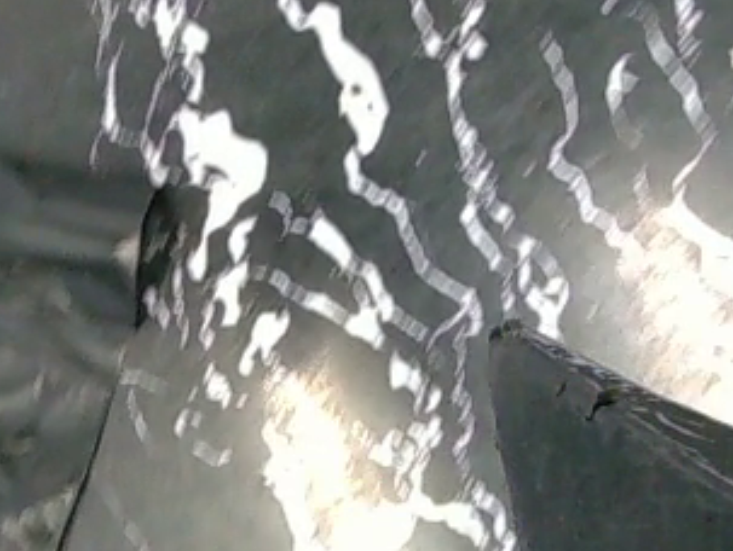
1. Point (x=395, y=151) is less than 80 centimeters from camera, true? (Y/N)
Y
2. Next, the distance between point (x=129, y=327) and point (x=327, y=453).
About 8.3 centimeters
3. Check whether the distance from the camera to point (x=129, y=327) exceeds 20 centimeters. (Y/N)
Y
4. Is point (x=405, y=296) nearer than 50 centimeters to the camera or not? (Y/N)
Y
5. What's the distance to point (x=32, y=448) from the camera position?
About 33.8 centimeters
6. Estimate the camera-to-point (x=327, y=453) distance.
About 33.3 centimeters
